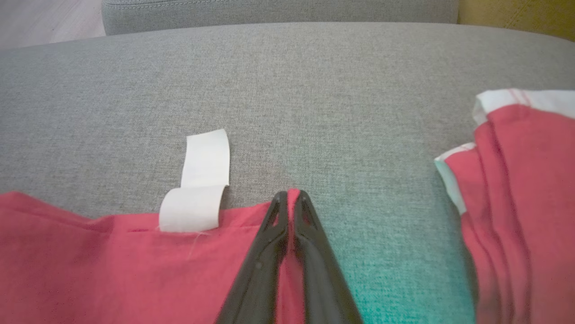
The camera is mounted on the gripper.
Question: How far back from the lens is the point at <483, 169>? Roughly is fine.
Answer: 9 cm or so.

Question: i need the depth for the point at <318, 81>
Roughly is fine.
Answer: 15 cm or so.

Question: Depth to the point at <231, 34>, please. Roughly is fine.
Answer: About 20 cm from the camera.

